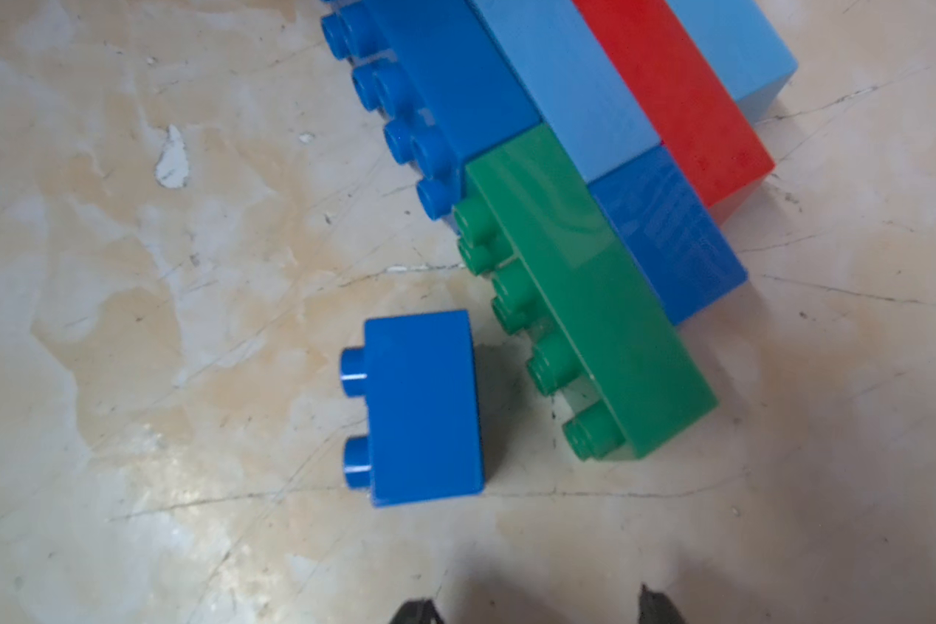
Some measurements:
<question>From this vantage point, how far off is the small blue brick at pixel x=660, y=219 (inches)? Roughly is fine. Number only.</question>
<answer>4</answer>
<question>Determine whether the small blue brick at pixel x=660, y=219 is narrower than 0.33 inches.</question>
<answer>No</answer>
